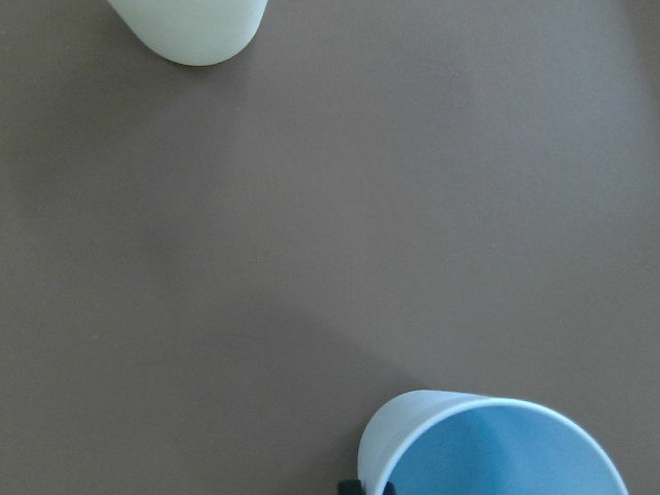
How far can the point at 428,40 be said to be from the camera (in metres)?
0.229

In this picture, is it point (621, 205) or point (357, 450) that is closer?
point (357, 450)

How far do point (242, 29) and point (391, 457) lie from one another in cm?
16.3

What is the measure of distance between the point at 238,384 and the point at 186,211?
77 mm

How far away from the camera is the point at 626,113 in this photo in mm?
246

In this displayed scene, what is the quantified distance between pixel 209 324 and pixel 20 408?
79 mm

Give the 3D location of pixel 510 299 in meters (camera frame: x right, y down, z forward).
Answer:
(0.085, 0.024, 0.229)

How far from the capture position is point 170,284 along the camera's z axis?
0.667 feet

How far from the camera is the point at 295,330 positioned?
0.211m

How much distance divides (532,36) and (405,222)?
0.114 metres

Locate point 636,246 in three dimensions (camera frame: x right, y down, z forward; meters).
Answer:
(0.154, 0.000, 0.243)

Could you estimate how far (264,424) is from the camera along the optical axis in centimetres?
20.7

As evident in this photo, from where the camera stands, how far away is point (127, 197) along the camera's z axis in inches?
7.96

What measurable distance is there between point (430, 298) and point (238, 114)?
119mm

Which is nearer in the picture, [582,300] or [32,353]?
[32,353]

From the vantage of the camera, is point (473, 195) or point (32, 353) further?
point (473, 195)

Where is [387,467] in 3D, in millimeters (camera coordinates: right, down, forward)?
(19, 72, 159)

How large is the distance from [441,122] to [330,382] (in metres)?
0.130

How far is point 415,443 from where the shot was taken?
0.212 metres

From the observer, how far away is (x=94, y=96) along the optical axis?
202 mm

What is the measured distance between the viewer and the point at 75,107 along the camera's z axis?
0.658 ft
